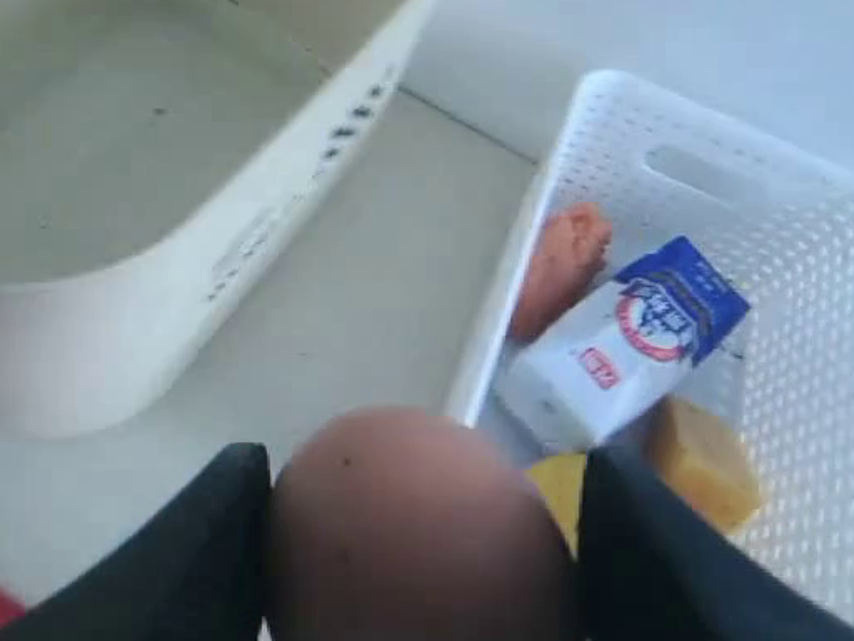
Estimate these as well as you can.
[request] narrower than 100 millimetres, the milk carton? Answer yes or no.
[reply] yes
[request] Of the two, the brown egg and the white basket, which one is farther back?
[reply] white basket
[request] what's the real distance the milk carton at (627, 344) to the brown egg at (421, 576)
(Unit: millimetres) Number only.
[reply] 248
[request] length the milk carton please
(Unit: millimetres) Number only.
[reply] 108
[request] What's the z-distance of the milk carton from the camera in millimetres? Number only.
[reply] 327
